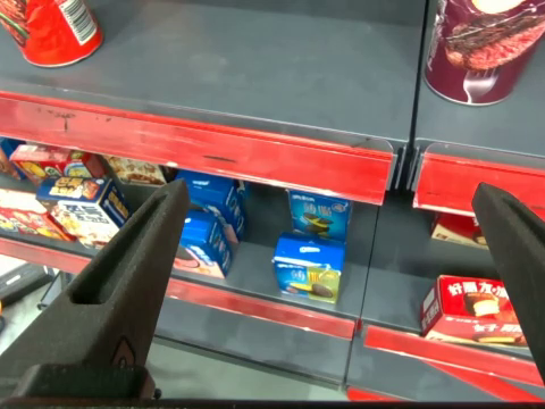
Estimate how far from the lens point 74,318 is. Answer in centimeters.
Roughly 7.6 cm from the viewpoint.

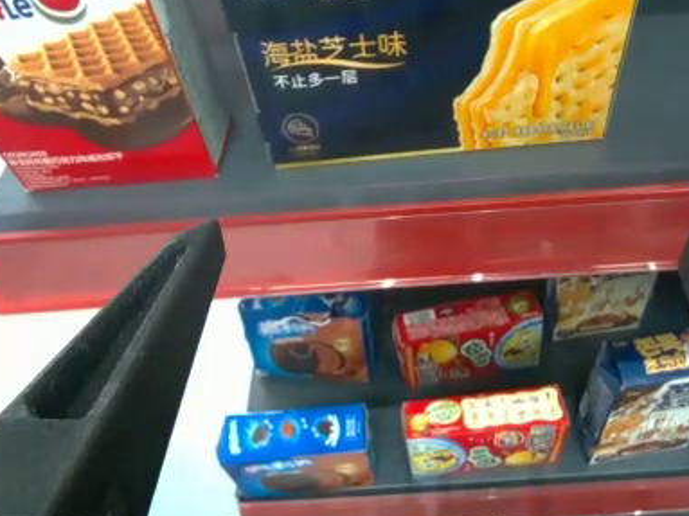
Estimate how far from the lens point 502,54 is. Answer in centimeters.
Roughly 22.6 cm from the viewpoint.

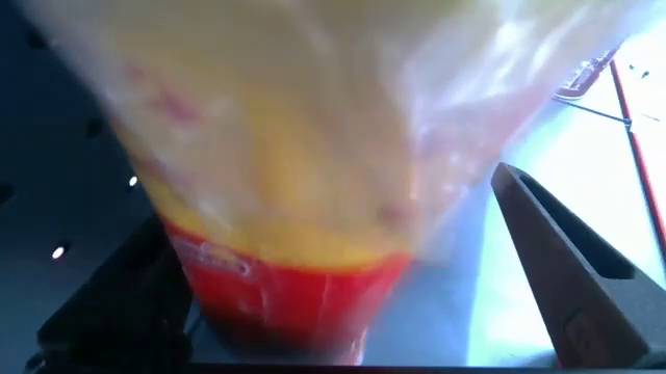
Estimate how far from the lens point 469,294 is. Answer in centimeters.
Roughly 21.1 cm from the viewpoint.

